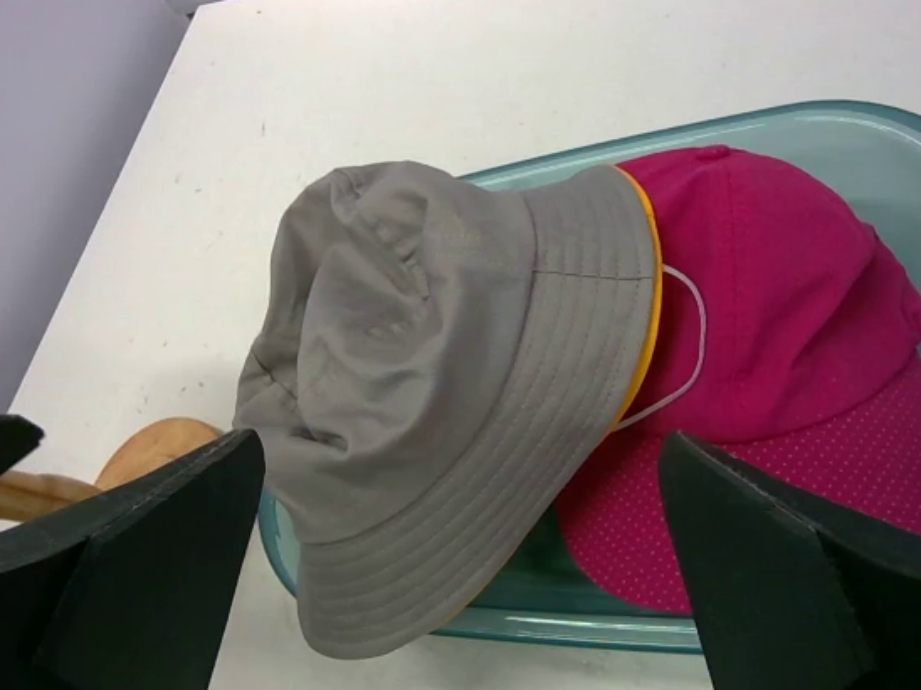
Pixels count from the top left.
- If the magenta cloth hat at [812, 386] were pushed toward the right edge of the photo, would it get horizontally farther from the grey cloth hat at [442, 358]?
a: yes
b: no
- a
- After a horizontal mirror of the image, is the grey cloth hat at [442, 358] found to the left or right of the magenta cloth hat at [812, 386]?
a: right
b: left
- a
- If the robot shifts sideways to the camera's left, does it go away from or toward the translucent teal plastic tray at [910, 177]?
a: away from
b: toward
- a
